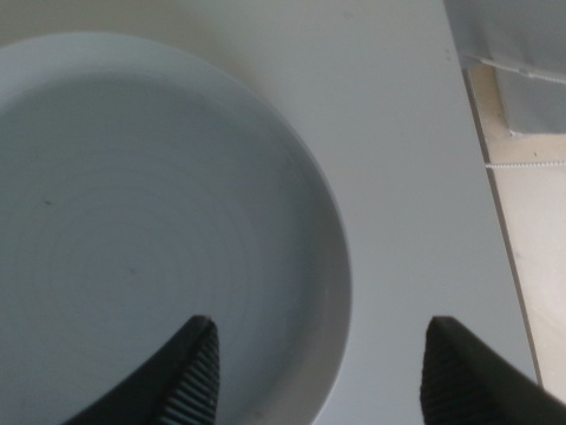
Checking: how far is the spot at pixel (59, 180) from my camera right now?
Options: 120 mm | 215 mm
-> 215 mm
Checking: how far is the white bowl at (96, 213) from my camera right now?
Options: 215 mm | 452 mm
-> 215 mm
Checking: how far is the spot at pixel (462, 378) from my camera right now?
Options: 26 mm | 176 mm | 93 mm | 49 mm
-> 93 mm
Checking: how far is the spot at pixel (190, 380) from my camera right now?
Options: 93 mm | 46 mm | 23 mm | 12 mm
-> 93 mm
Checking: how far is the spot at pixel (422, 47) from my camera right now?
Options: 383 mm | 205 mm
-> 205 mm
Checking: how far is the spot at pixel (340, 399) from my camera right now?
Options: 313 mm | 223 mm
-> 223 mm
